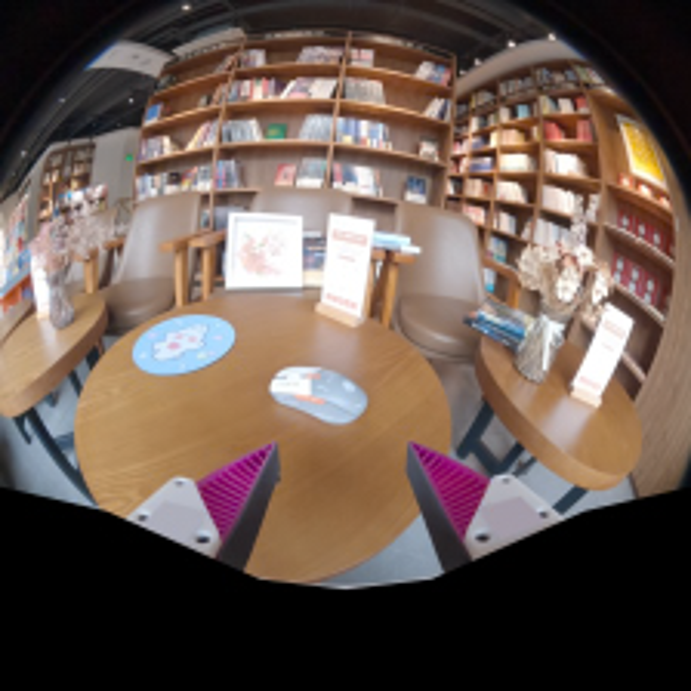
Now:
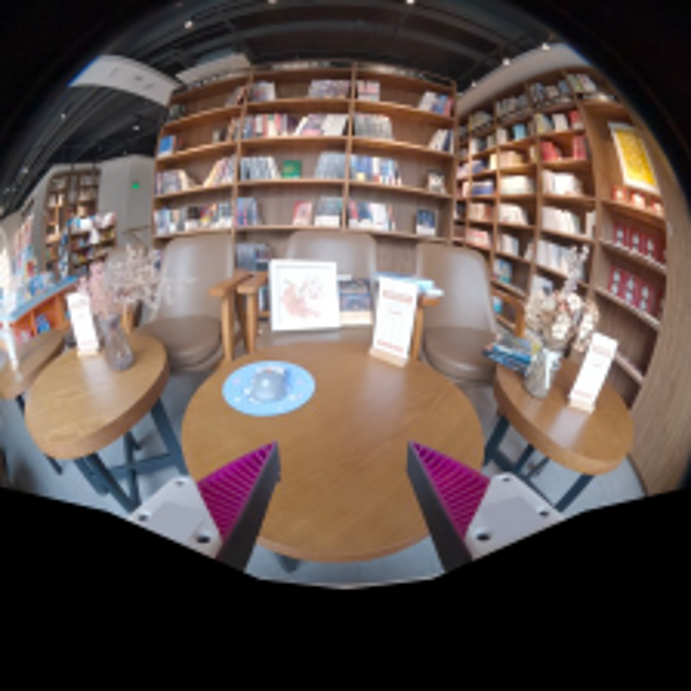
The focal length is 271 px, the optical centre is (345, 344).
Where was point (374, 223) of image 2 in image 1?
[359, 187]
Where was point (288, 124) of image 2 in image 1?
[275, 88]
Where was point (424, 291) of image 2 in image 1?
[398, 247]
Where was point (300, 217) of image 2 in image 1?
[282, 180]
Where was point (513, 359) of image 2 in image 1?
[503, 331]
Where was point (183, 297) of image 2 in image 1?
[148, 258]
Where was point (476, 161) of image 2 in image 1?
[476, 139]
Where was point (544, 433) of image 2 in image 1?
[538, 429]
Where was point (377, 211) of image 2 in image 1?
[363, 174]
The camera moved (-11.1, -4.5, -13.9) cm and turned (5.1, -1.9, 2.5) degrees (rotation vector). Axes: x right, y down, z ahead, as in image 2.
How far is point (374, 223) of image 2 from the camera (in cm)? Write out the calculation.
Match in image 1: (359, 187)
Lens distortion: too large to triangulate
Estimated depth ~ 193.2 cm
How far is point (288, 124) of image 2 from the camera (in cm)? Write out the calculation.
Match in image 1: (275, 88)
Lens distortion: too large to triangulate
Estimated depth ~ 151.5 cm
